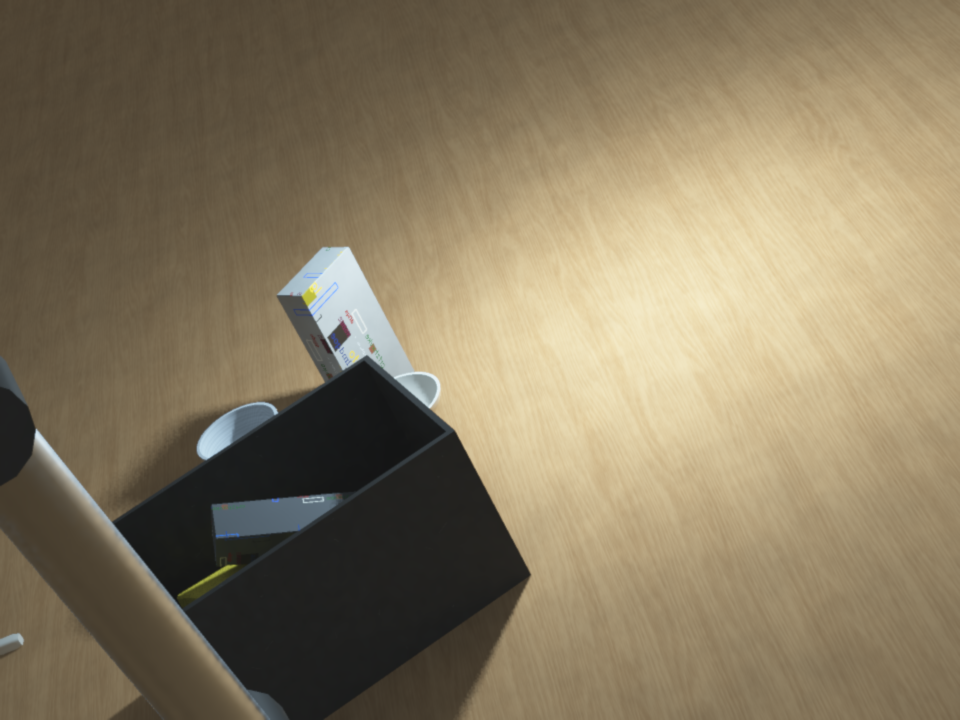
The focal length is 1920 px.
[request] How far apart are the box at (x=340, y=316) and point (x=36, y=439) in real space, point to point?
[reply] approx. 0.8 m
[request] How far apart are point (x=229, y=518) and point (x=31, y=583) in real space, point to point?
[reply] approx. 0.4 m
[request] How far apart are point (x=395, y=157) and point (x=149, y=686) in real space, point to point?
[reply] approx. 1.4 m
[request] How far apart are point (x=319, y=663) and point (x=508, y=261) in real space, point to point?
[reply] approx. 0.7 m
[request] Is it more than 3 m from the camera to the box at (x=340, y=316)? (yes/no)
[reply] no
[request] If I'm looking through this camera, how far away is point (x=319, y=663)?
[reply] approx. 1.6 m
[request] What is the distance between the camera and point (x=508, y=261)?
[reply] approx. 2.2 m
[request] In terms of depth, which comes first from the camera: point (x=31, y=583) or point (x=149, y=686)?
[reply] point (x=149, y=686)
